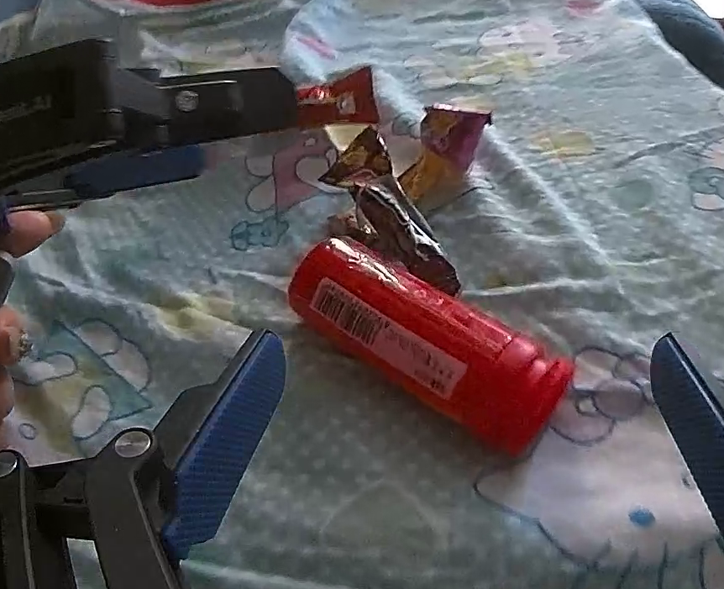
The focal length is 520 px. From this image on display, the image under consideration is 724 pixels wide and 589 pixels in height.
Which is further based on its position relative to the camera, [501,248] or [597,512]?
[501,248]

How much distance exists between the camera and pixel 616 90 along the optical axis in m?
0.262

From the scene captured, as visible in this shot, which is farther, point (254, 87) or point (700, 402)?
point (254, 87)

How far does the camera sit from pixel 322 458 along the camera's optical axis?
0.155 m

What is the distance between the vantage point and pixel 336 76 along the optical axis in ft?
1.019

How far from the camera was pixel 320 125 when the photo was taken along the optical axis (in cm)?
25.6

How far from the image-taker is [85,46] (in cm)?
9.1

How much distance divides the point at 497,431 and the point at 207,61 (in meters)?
0.348

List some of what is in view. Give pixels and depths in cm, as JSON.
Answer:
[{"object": "bottle", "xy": [431, 354], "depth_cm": 15.0}]

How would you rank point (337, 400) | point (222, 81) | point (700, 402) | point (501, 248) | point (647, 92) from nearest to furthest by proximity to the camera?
point (700, 402) → point (222, 81) → point (337, 400) → point (501, 248) → point (647, 92)

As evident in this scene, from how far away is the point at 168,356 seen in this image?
192mm

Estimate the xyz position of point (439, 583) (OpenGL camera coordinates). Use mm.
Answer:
(16, -79, -123)

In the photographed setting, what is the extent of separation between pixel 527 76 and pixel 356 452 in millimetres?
249

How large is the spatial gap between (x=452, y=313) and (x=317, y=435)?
5.8cm

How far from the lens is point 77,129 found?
0.312ft

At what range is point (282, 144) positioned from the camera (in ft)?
0.868

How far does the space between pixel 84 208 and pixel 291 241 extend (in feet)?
0.452

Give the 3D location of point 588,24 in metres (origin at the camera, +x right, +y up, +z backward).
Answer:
(0.165, 0.200, -0.319)
